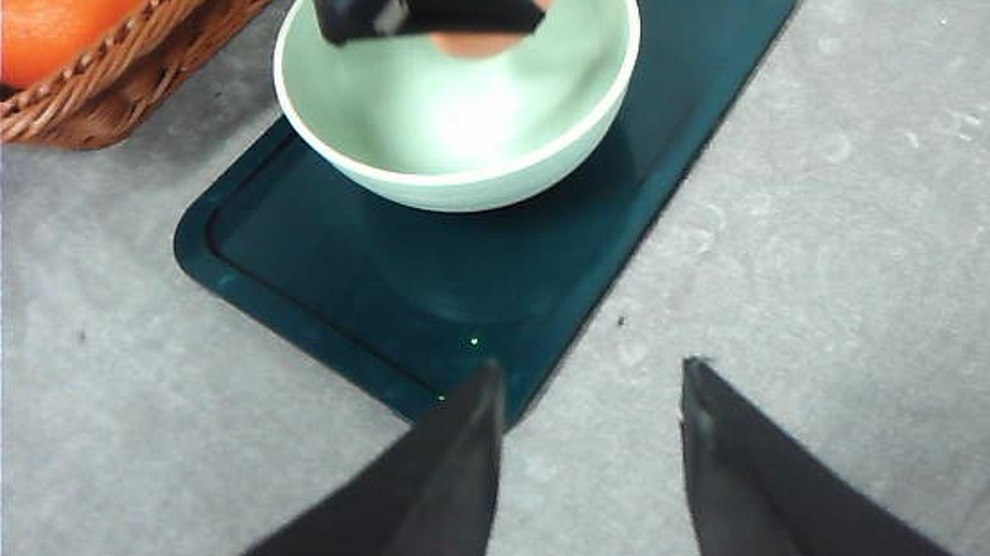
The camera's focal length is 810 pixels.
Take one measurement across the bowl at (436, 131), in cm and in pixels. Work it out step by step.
Actual size ≈ 12.6 cm
Edges: (292, 124), (638, 31)
Size in the image = √((638 - 292)² + (124 - 31)²) = 358 px
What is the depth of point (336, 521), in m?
0.079
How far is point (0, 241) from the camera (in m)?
0.336
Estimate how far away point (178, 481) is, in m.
0.280
